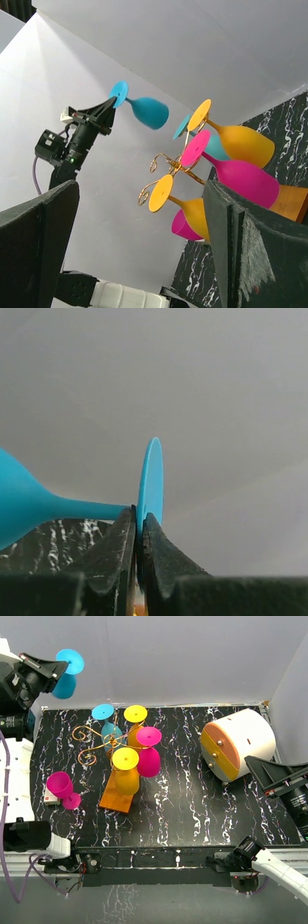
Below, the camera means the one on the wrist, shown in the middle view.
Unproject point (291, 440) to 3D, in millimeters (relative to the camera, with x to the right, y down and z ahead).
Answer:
(358, -55, 853)

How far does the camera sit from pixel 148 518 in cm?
12.7

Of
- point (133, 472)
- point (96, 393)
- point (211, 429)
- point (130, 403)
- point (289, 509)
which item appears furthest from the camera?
point (289, 509)

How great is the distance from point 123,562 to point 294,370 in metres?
0.651

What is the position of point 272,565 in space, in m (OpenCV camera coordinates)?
(0.319, 0.279, 0.873)

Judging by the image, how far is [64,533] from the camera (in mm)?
805

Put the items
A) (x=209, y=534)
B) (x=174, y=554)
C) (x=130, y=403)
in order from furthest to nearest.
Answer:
(x=209, y=534)
(x=130, y=403)
(x=174, y=554)

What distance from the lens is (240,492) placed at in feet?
3.327

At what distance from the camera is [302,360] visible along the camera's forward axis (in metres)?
0.617

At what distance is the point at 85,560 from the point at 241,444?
0.780 meters

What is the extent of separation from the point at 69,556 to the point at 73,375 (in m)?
0.455

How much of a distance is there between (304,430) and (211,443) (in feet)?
0.794

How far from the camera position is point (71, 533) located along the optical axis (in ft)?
2.707

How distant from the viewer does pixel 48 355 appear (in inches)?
19.42

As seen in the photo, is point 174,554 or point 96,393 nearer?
point 174,554

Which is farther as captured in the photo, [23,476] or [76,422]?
[76,422]

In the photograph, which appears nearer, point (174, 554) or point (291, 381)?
point (174, 554)

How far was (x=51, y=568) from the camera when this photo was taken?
71.9 centimetres

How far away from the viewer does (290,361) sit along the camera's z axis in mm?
612

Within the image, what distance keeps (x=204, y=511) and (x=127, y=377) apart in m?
0.620

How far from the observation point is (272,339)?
1.838 feet

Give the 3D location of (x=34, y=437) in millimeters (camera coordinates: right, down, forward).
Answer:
(-238, -49, 635)

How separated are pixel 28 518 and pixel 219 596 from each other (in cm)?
14.3
